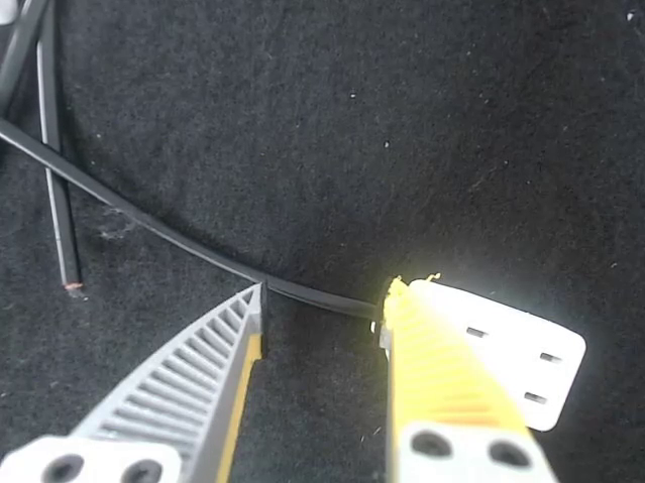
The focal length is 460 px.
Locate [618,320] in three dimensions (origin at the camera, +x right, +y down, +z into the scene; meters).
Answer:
(0.094, 0.025, 0.150)

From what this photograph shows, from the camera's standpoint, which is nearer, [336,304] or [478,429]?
[478,429]

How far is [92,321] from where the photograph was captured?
13.6 centimetres

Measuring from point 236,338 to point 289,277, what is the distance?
0.043 meters

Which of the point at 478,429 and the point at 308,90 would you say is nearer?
the point at 478,429

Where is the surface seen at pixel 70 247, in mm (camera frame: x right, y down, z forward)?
(-73, 2, 132)

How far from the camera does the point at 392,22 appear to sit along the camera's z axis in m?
0.134

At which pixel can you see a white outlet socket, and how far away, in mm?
(515, 363), 125 mm

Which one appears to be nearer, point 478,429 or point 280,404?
point 478,429

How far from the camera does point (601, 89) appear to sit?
14.1cm

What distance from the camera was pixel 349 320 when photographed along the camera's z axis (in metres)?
0.143

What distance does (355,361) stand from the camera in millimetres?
144

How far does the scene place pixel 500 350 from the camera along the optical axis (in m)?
0.125

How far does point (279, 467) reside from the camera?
0.146 m

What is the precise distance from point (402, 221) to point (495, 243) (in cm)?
3.0

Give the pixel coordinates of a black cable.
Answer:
(183, 242)

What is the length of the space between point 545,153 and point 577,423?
0.088m

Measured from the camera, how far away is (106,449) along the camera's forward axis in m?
0.067

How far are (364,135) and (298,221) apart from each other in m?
0.032
